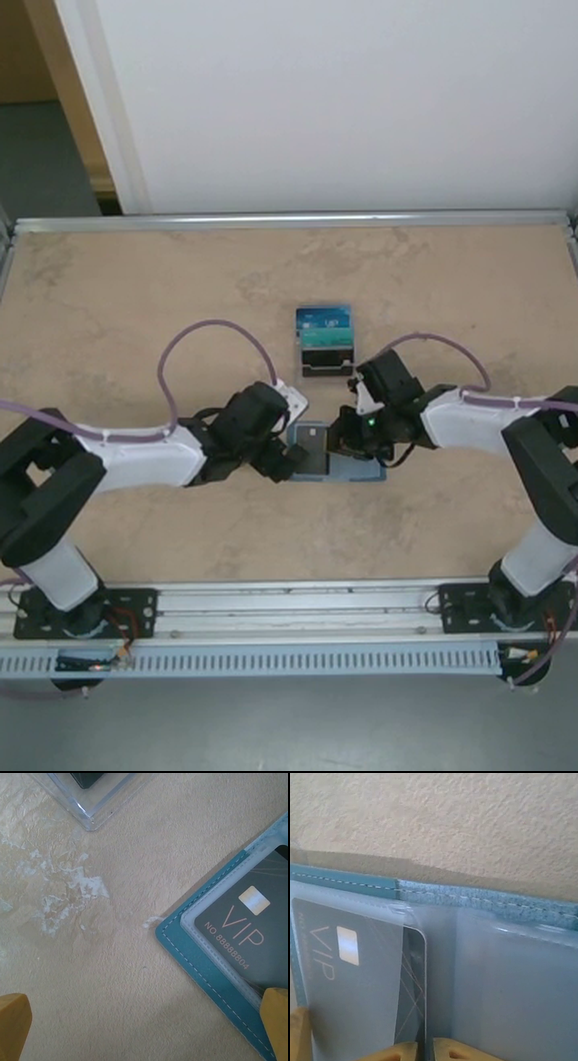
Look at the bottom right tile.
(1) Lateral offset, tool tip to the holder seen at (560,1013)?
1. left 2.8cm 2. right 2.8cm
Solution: 2.
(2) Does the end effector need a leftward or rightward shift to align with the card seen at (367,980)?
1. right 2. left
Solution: 2.
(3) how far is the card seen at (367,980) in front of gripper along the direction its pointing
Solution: 1.4cm
